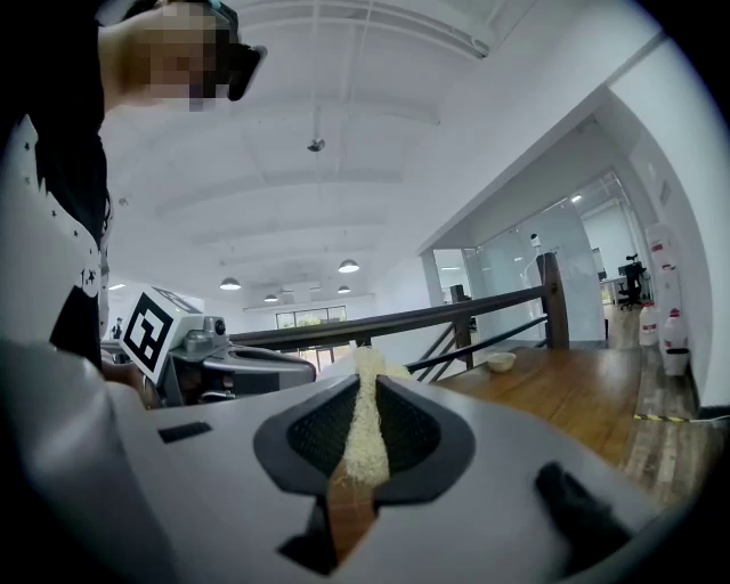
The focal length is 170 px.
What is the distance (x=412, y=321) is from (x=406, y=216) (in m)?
3.245

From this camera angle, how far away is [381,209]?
3967 mm

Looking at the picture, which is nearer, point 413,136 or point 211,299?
point 413,136

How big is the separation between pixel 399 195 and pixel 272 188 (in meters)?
2.666

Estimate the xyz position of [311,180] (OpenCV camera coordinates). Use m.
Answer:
(-1.119, -2.158, 2.880)

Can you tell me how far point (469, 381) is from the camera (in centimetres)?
53.1

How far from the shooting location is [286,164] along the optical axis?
2413 mm

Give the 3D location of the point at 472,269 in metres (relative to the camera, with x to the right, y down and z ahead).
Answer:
(2.544, -0.567, 3.872)

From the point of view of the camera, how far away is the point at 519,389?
1.222 ft

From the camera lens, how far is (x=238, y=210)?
9.874 ft

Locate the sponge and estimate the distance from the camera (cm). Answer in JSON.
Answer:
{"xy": [365, 435], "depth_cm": 9.6}

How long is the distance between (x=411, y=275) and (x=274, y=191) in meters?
3.456

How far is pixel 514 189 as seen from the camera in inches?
86.85

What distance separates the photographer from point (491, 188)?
1484mm

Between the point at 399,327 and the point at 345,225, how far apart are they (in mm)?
4203

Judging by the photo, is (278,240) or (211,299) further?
(211,299)

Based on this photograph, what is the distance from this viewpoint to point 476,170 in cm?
151.5

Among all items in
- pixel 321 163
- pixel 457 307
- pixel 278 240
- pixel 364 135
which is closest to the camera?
pixel 457 307
